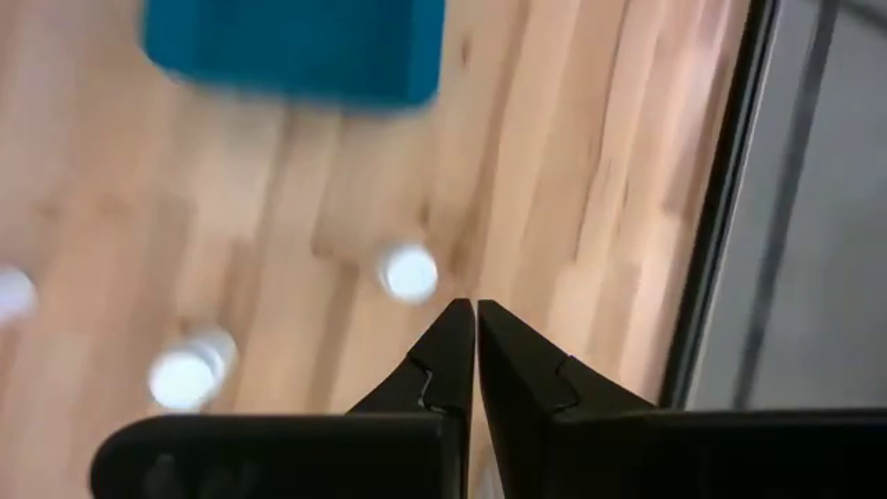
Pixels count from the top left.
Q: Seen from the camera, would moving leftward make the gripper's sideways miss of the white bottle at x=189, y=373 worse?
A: no
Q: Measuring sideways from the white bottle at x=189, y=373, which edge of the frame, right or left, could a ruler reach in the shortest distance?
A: left
